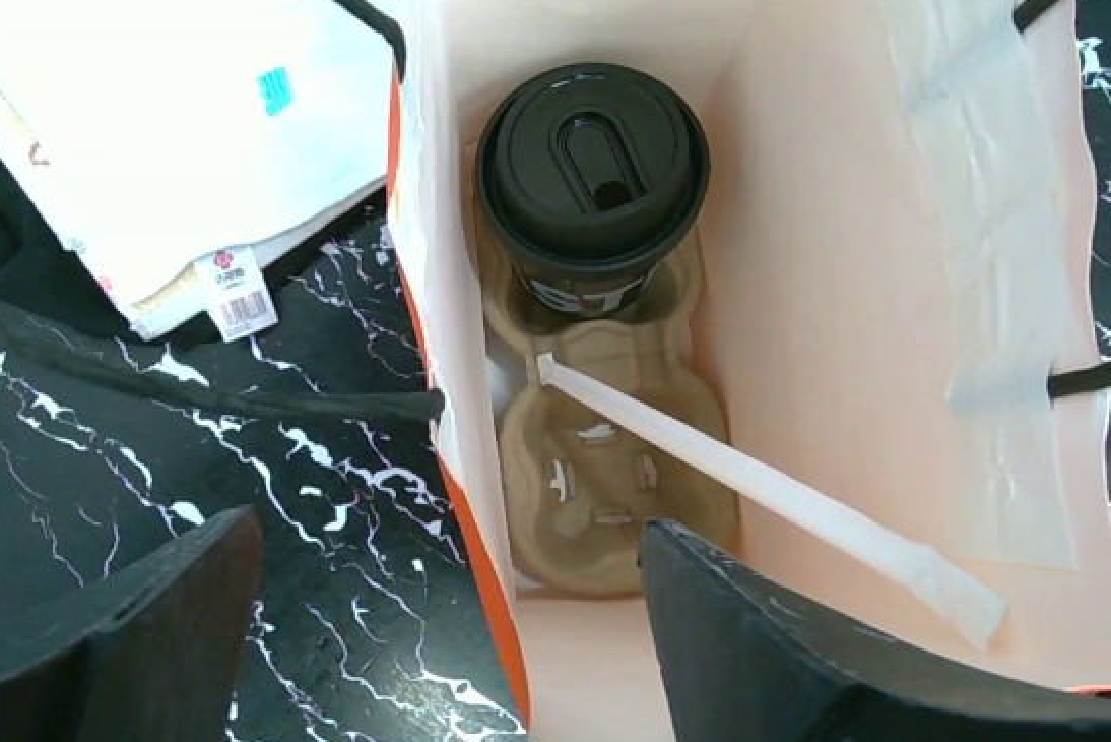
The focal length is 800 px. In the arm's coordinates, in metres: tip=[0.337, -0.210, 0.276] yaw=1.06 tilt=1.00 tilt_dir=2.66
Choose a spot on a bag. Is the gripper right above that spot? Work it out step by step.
Bag: at (896, 226)
Where the gripper would land: (479, 536)
Offset right in the image ≈ 0.113 m
Offset up in the image ≈ 0.081 m
Image right, in the arm's axes = (cos(yaw), sin(yaw)) = (cos(1.06), sin(1.06)) = (0.489, 0.872)
Image up, in the arm's axes = (-sin(yaw), cos(yaw)) = (-0.872, 0.489)
Move = offset right × image right + offset up × image up = 0.113 × (0.489, 0.872) + 0.081 × (-0.872, 0.489) = (-0.015, 0.138) m
Target = tip + move = (0.337, -0.210) + (-0.015, 0.138) = (0.322, -0.072) m
Length of the move = √((-0.015)² + 0.138²) = 0.139 m
Lined up (within 0.02 m)? 0.139 ≥ 0.02, so no
